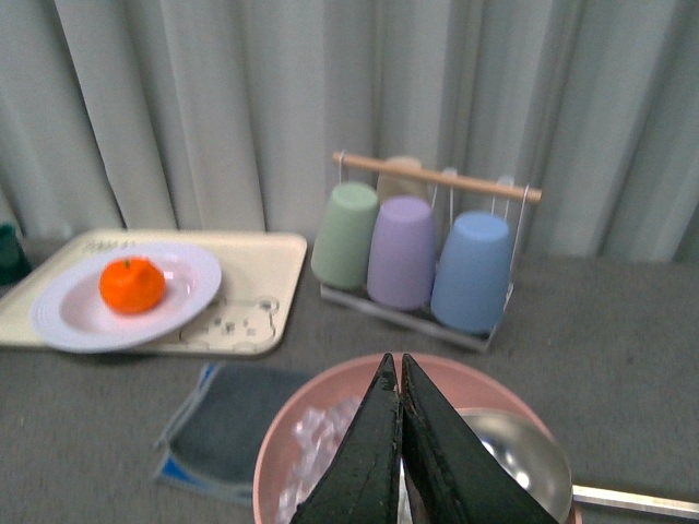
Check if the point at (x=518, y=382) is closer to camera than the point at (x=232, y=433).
No
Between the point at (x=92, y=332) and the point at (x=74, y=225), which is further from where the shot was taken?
The point at (x=74, y=225)
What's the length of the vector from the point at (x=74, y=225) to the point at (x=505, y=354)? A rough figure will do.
703 mm
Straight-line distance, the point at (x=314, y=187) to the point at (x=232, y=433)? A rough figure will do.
381 mm
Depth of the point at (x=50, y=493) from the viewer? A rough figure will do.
362 mm
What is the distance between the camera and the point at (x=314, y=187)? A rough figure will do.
655 mm
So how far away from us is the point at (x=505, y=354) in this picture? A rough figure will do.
496 mm
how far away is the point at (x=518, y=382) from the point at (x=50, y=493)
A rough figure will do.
447 mm
